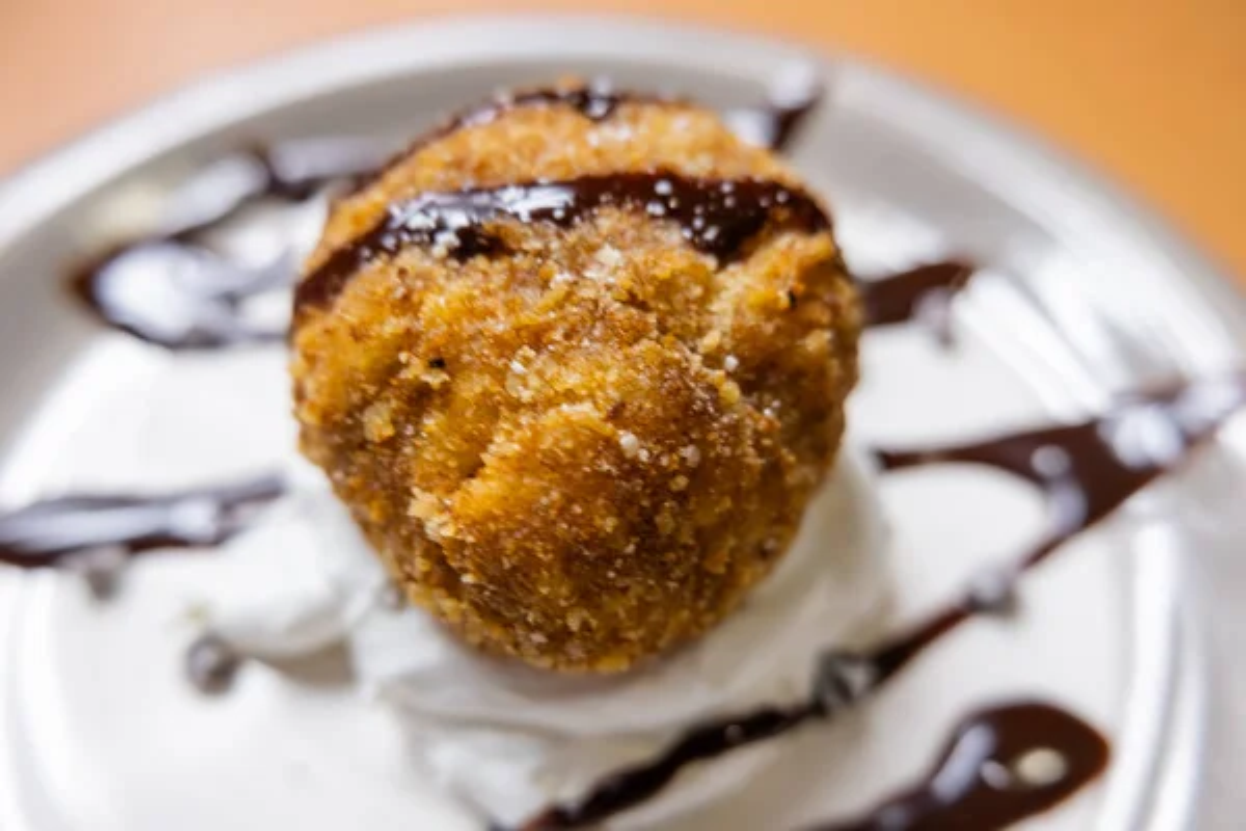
| line length the fried ice cream ball @ x=574, y=381 to pixel x=767, y=275 | 3.1 cm. |
| the fried ice cream ball depth (from camera) | 22.5 cm. |
| nearer the camera, pixel x=767, y=275 or pixel x=1103, y=547 | Pixel x=767, y=275. |
| camera depth of pixel x=752, y=499 | 23.4 cm. |
| pixel x=75, y=678 z-depth | 27.6 cm. |
